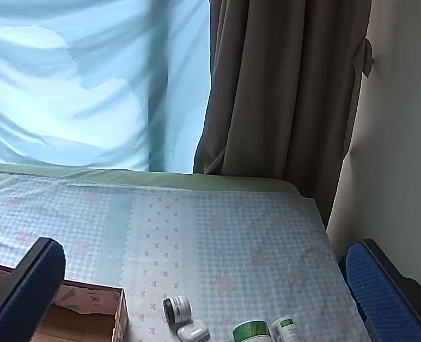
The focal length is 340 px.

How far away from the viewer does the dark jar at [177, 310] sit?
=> about 61.9cm
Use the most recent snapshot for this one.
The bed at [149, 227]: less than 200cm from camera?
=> yes
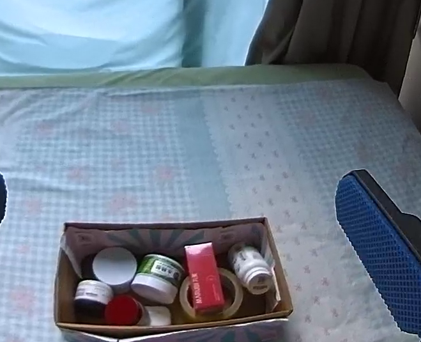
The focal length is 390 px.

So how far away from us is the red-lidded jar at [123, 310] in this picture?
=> about 53.9cm
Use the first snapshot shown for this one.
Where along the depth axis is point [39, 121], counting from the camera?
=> about 121.6cm
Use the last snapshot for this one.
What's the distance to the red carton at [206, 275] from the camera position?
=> about 56.4cm
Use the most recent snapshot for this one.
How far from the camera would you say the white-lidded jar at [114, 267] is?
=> about 59.6cm
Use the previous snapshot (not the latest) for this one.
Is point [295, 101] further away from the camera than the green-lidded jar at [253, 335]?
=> yes
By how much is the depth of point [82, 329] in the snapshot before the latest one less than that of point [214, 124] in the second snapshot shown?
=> 29.6cm
